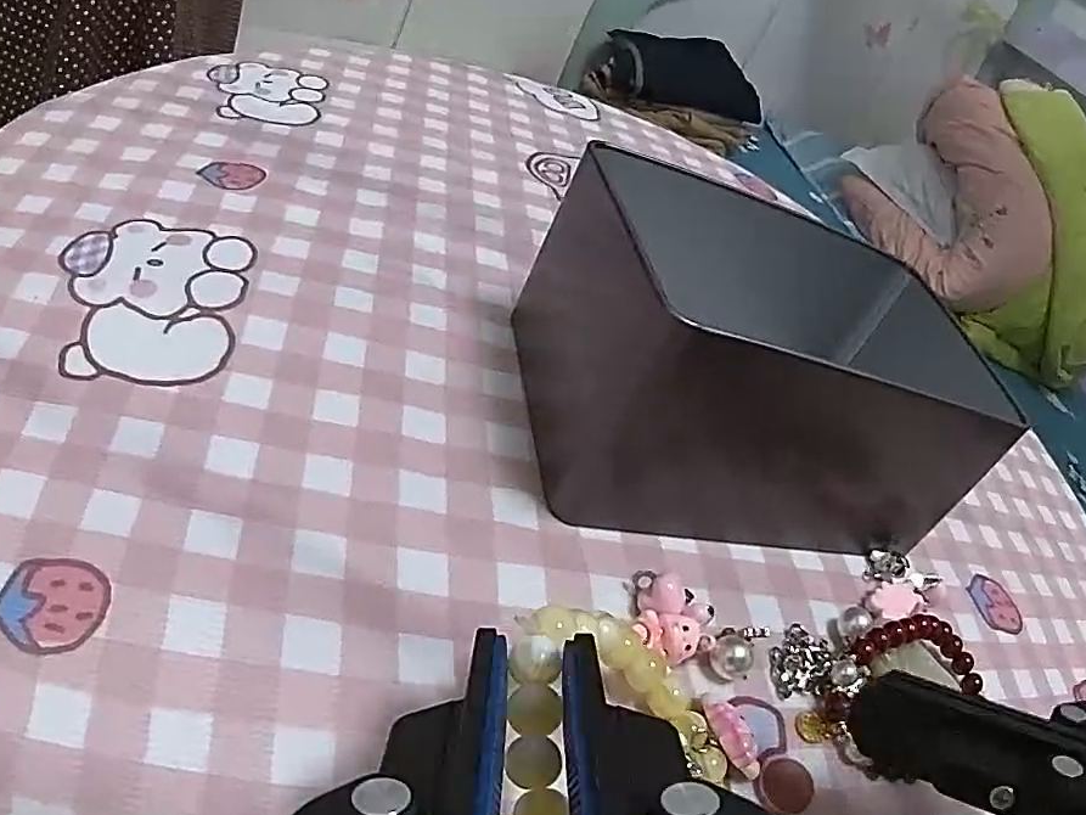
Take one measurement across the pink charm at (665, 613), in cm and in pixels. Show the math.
Real span ≈ 2.5 cm
Opposite edges: (634, 584), (706, 651)
Span in the image = √((706 − 634)² + (651 − 584)²) = 98 px
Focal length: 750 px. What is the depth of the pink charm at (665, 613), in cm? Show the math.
Depth = focal length × real span / span in the image = 750 × 2.5 / 98 = 19.1 cm
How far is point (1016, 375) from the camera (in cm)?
131.6
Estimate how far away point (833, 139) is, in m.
1.681
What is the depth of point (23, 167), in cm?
21.4
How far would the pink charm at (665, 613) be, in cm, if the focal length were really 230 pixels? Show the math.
Depth = focal length × real span / span in the image = 230 × 2.5 / 98 = 5.9 cm
